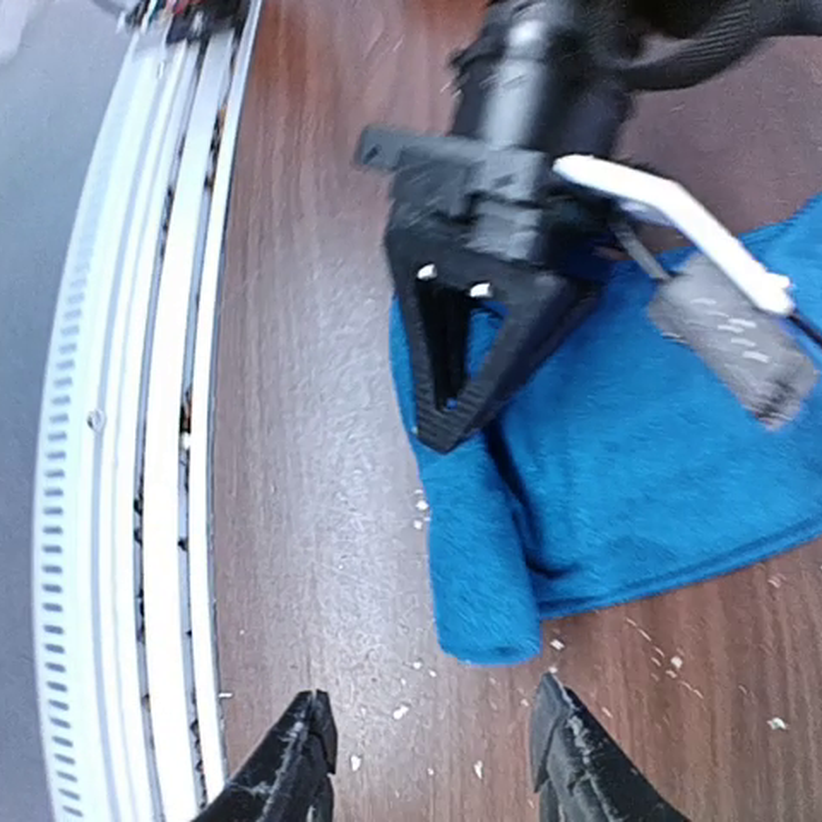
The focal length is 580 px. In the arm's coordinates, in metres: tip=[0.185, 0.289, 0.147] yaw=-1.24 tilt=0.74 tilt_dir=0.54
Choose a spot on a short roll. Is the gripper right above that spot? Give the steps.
Short roll: at (482, 574)
Spot straight below the gripper: (487, 654)
Offset right in the picture ≈ -0.001 m
Offset up in the picture ≈ 0.028 m
Picture right, in the arm's axes = (cos(yaw), sin(yaw)) = (cos(-1.24), sin(-1.24)) = (0.325, -0.946)
Picture up, in the arm's axes = (-sin(yaw), cos(yaw)) = (0.946, 0.325)
Move = offset right × picture right + offset up × picture up = -0.001 × (0.325, -0.946) + 0.028 × (0.946, 0.325) = (0.026, 0.010) m
Target = tip + move = (0.185, 0.289) + (0.026, 0.010) = (0.211, 0.299) m
Length of the move = √(0.026² + 0.010²) = 0.028 m
Lined up (within 0.02 m)? 0.028 ≥ 0.02, so no
